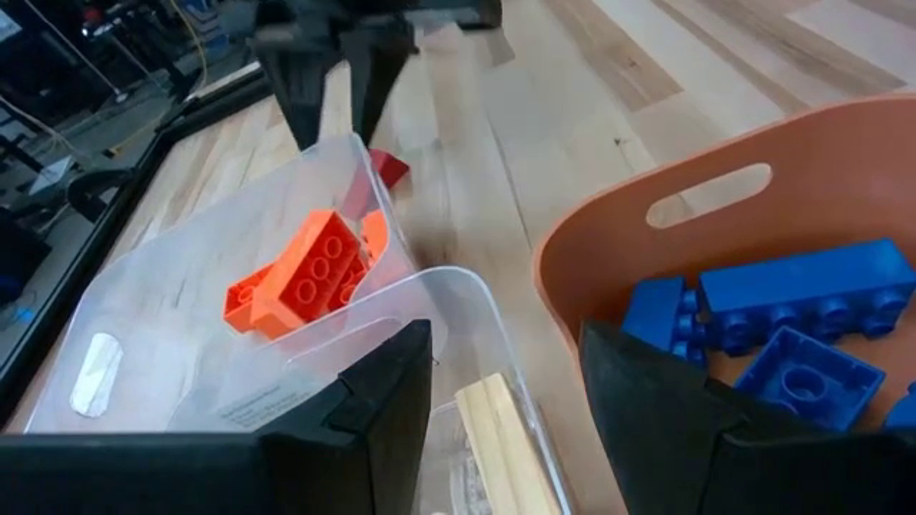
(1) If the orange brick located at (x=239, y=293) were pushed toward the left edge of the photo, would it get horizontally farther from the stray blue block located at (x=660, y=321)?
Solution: yes
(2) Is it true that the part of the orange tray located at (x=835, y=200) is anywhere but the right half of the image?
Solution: no
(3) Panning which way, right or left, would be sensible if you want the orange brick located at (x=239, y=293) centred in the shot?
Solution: left
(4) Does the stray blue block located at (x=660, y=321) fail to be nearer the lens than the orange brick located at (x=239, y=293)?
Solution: no
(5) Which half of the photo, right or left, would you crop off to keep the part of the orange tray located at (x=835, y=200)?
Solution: left
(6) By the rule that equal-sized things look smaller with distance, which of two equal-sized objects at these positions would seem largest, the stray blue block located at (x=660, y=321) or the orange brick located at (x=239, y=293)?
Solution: the stray blue block
